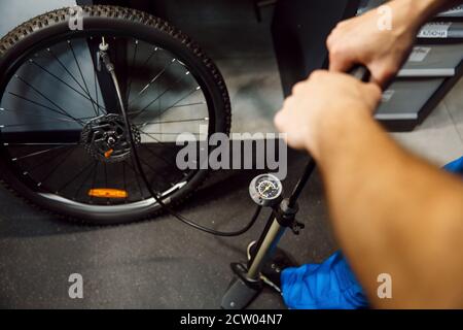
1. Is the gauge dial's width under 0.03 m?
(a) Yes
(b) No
b
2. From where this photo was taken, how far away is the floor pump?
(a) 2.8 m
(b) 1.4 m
b
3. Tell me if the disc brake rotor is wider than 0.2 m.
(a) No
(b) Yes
a
